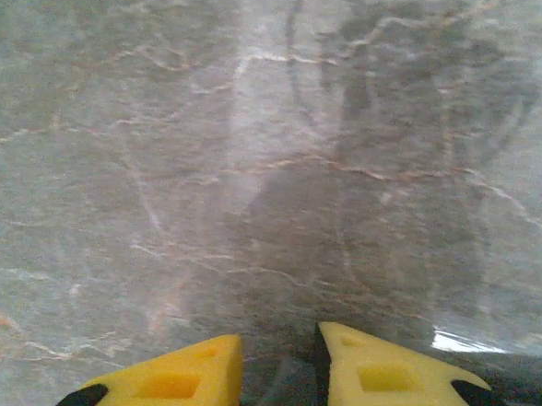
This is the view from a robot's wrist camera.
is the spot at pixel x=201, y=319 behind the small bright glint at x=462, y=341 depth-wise yes
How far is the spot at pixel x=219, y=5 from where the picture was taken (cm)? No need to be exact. roughly 8 centimetres
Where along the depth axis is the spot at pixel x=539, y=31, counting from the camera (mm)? roughly 62 millimetres
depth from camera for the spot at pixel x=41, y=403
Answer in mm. roughly 143 millimetres
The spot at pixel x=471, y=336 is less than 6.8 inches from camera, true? yes
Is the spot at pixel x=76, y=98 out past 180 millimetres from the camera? no
